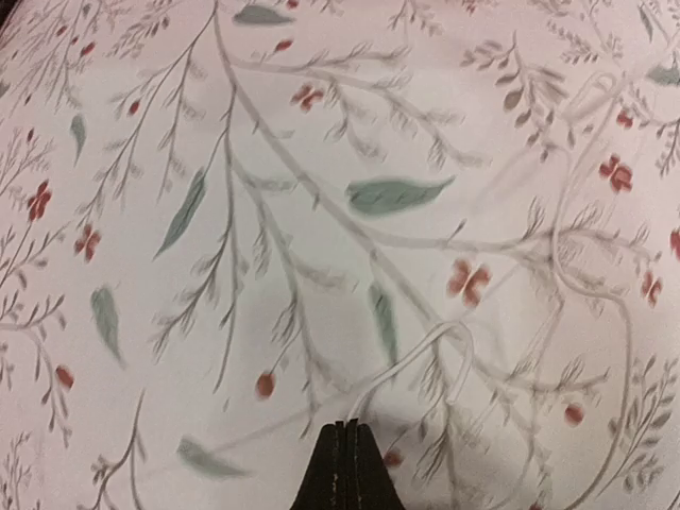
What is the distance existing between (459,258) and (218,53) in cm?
13.1

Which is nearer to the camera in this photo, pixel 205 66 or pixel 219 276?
pixel 219 276

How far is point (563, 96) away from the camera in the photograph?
12.0cm

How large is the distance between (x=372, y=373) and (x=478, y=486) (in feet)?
0.165

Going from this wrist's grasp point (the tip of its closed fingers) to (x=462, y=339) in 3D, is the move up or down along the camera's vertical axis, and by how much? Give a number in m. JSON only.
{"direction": "up", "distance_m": 0.027}

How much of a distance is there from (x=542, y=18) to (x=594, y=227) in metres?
0.109

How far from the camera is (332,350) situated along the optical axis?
0.104 meters

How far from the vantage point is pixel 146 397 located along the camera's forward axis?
103 millimetres

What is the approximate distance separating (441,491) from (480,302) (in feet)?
0.196

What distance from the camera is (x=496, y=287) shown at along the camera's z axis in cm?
10.4

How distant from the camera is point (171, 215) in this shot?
11.9 centimetres

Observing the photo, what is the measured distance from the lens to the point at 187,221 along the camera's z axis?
0.117m

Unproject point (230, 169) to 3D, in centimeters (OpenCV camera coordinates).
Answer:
(-3.9, -2.9, 12.1)

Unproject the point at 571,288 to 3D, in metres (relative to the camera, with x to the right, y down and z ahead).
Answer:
(0.075, 0.012, 0.102)

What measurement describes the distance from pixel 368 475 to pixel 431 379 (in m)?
0.040

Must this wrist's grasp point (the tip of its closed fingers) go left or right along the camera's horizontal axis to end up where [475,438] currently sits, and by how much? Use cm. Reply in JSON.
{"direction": "right", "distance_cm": 3.9}

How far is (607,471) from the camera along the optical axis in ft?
0.278

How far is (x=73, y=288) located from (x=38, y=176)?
0.224ft

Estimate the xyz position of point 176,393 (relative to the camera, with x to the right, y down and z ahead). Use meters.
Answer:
(-0.053, 0.046, 0.103)

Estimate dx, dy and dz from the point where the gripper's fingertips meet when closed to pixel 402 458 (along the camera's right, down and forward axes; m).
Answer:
(0.016, 0.008, 0.001)

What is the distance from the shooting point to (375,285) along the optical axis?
4.23 inches

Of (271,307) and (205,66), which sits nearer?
(271,307)

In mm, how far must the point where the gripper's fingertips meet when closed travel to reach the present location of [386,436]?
12

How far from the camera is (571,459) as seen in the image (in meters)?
0.088
